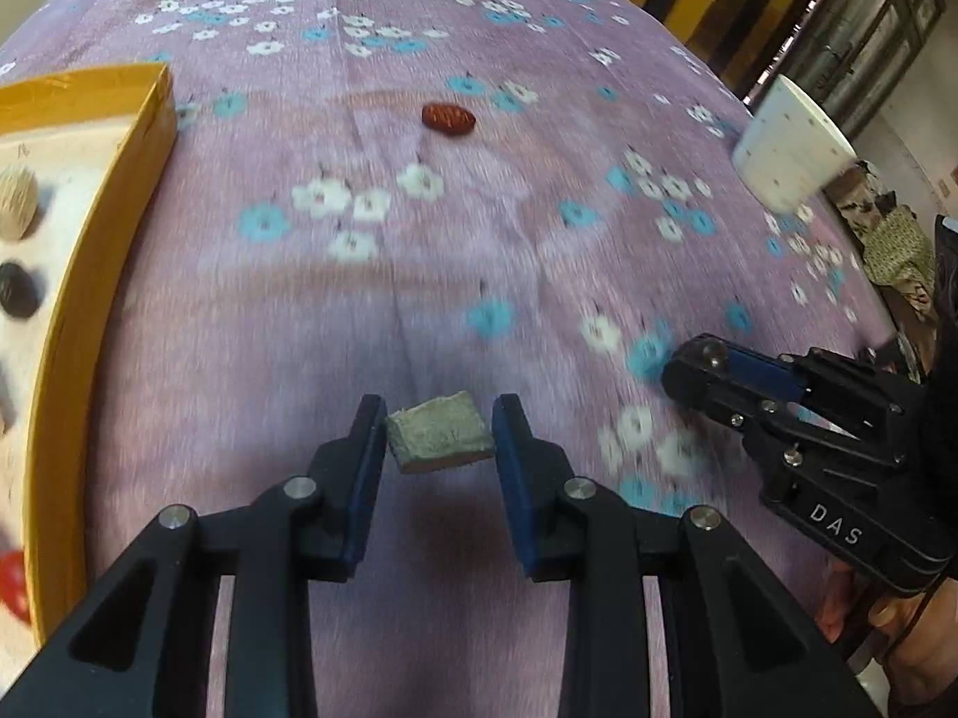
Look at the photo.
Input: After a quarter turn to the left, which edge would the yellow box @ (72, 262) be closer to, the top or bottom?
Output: Bottom
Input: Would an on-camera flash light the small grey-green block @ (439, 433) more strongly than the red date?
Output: Yes
